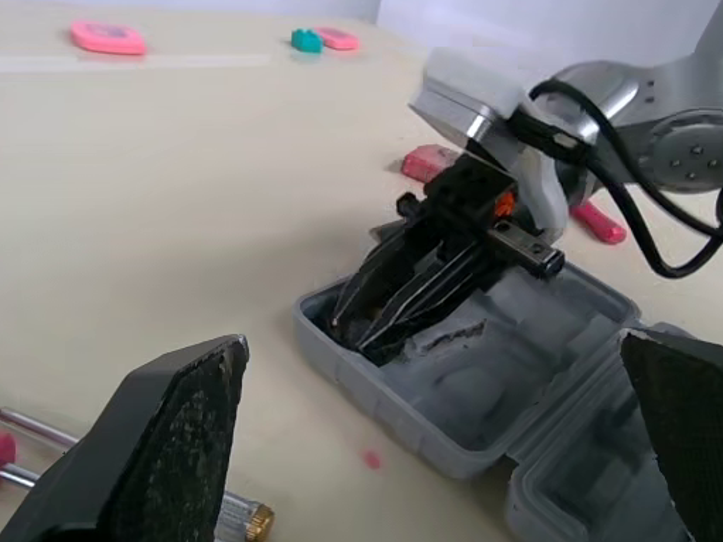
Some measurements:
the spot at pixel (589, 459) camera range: 9.1 inches
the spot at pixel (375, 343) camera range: 9.9 inches
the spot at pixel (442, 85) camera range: 8.3 inches
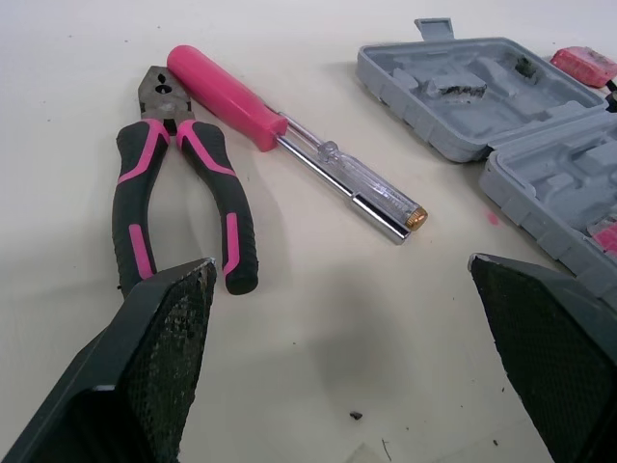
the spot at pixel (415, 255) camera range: 7.1 inches
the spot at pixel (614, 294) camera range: 6.7 inches
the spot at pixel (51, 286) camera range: 5.3 inches
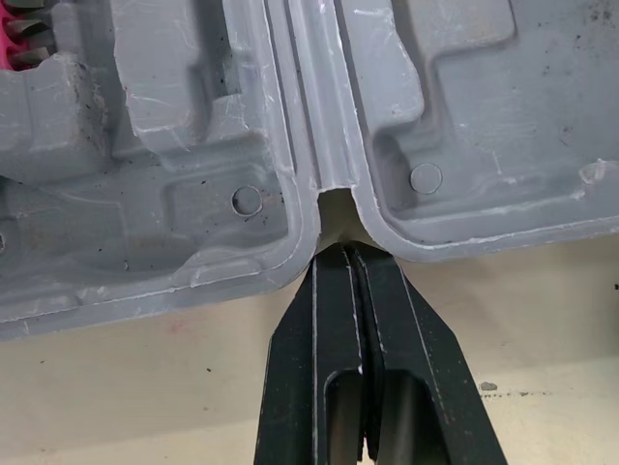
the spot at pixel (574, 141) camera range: 3.7 inches
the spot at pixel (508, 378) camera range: 4.2 inches
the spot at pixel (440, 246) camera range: 3.2 inches
